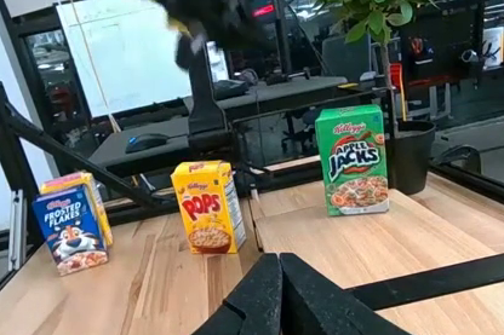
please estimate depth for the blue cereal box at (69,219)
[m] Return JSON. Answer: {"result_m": 0.573}
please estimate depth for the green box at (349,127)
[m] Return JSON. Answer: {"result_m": 0.447}
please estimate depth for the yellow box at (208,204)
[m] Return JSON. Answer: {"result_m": 0.538}
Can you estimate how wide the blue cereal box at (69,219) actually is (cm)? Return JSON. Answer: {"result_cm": 7.9}
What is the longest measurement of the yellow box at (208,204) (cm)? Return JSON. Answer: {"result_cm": 13.1}
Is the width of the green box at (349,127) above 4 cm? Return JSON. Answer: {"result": true}
